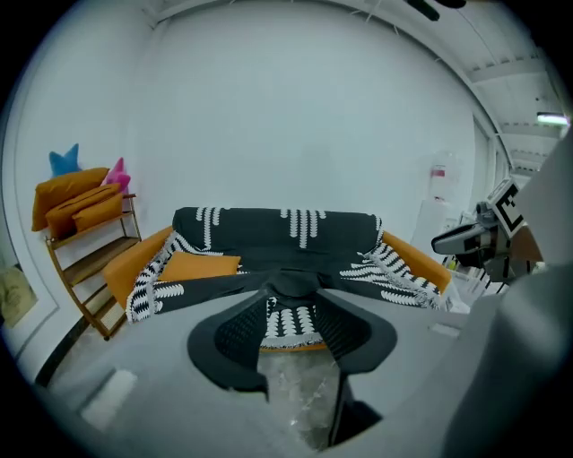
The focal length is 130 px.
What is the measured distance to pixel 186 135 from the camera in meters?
0.70

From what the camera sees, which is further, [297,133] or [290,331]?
[297,133]

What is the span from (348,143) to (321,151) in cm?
20.8

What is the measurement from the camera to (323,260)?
81.8cm

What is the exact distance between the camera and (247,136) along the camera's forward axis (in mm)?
745

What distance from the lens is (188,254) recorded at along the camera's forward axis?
0.60m

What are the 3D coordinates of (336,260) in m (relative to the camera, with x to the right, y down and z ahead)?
(0.316, 0.199, 0.814)

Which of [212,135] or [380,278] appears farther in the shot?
[212,135]

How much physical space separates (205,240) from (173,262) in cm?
34.7

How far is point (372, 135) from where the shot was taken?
76.1 centimetres

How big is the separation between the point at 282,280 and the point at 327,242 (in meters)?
0.48

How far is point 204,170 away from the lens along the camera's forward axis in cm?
79.9

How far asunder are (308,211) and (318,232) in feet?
0.51

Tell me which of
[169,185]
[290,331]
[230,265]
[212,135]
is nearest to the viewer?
[290,331]

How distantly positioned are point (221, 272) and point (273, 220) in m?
0.45

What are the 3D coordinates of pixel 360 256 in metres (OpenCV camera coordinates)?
(0.505, 0.194, 0.855)

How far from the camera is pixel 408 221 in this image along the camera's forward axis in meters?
1.00

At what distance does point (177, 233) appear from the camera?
803 mm

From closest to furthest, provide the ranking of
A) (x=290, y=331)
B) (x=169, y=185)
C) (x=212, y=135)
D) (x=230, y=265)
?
1. (x=290, y=331)
2. (x=230, y=265)
3. (x=212, y=135)
4. (x=169, y=185)

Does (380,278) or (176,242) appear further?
(176,242)

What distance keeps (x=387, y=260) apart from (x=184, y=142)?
156.8cm

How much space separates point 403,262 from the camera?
25.69 inches

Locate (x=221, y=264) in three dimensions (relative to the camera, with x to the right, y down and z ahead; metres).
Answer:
(-0.302, 0.166, 0.583)
